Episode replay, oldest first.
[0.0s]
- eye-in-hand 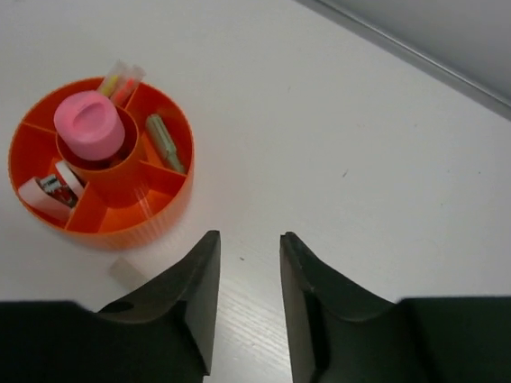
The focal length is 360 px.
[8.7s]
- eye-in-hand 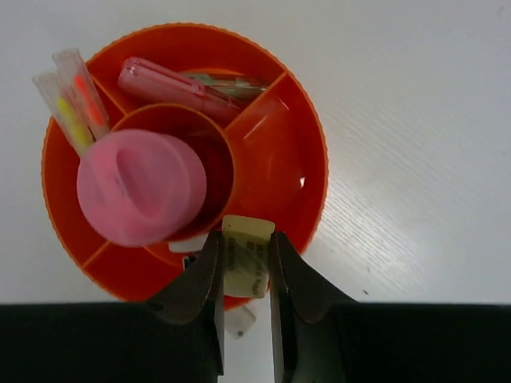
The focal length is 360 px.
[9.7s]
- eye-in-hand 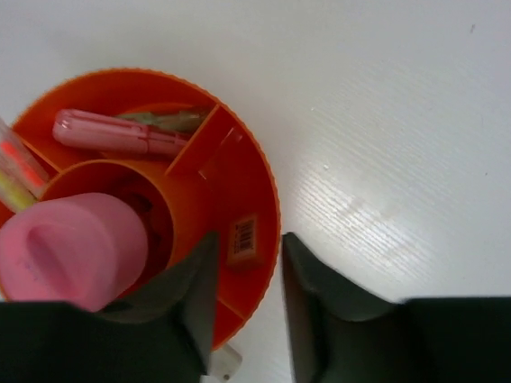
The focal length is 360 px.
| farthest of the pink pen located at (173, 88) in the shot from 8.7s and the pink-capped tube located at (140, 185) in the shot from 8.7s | The pink pen. |
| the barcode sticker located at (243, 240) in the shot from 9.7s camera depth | 19.0 centimeters. |
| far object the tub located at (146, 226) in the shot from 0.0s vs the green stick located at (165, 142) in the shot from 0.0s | The green stick. |
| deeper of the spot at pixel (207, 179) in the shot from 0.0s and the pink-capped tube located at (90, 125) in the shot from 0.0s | The spot at pixel (207, 179) in the shot from 0.0s. |
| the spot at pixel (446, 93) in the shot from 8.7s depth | 26.0 centimeters. |
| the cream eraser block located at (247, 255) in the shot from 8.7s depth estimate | 13.8 centimeters. |
